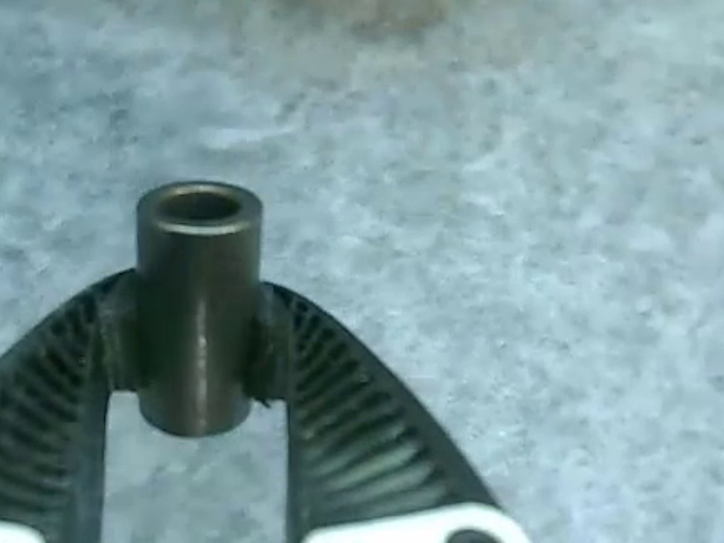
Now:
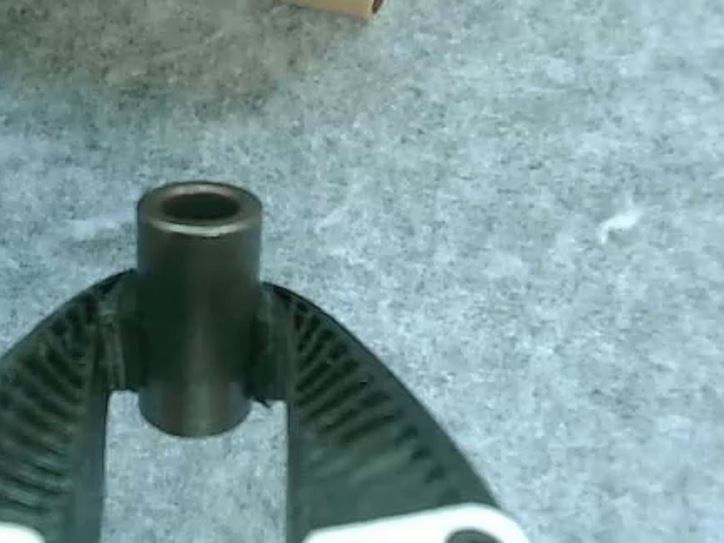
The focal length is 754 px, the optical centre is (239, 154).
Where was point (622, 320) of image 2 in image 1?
out of view
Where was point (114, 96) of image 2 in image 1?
[268, 2]
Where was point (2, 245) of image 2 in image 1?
[131, 143]
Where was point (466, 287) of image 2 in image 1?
[606, 255]
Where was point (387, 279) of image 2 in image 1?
[526, 235]
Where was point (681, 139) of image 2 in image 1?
out of view
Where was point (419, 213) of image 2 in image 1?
[571, 172]
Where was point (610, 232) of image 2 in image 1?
out of view
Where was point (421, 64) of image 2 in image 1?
[601, 14]
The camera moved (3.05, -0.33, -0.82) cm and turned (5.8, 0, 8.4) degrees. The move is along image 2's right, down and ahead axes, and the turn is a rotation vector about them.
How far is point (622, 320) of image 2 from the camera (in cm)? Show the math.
Same point in image 1: out of view, so can't triangulate
Depth ≈ 15.9 cm
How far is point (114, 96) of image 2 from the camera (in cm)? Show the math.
Same point in image 1: (268, 2)
Lens distortion: small
With the camera's turn undone = (268, 2) rotated by (-5.8, 0, -8.4) degrees = (251, 77)
Parallax in x = 251 - 114 = 137 px
Pixels from centre = 251 - 239 = 12 px
Depth = (focal length × move right - pixels from centre × move ahead) / parallax = (754 × 3.05 - 12 × (-0.82)) / 137 = (2299.7 - (-9.84)) / 137 = 2309.54 / 137 = 16.9 cm
